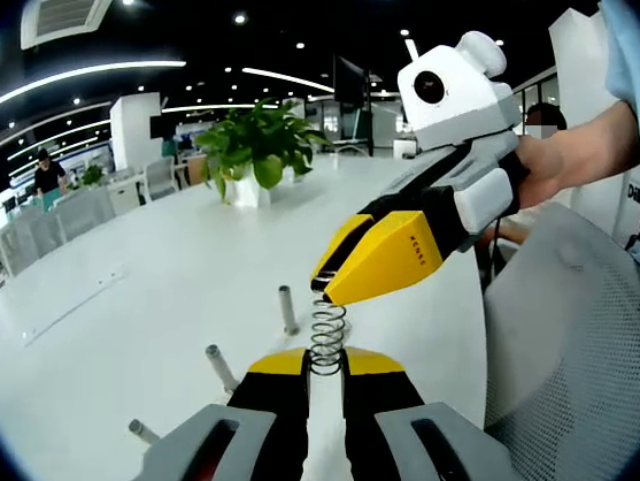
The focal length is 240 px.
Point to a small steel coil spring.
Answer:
(329, 334)

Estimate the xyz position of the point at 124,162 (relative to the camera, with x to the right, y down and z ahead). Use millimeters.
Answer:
(-3855, -1551, 3477)

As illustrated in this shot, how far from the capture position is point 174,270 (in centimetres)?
36.9

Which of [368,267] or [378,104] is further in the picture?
[378,104]

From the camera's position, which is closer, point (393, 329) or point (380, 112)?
point (393, 329)

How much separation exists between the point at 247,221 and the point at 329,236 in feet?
0.734

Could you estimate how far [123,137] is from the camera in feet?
10.748

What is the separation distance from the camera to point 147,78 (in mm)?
3175

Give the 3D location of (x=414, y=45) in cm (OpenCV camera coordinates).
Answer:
(174.2, -360.2, 316.3)

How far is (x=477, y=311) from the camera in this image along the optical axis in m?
0.248

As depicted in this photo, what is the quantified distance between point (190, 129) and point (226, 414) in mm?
6522

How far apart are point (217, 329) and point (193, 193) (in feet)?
2.813

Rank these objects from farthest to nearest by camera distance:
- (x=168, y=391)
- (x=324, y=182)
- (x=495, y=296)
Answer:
(x=324, y=182) > (x=495, y=296) > (x=168, y=391)

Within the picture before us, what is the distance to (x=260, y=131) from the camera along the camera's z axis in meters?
0.537

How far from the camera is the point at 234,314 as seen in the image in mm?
275

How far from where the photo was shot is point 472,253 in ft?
1.219

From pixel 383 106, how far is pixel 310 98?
1.882 m

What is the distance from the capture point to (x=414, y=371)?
0.623ft
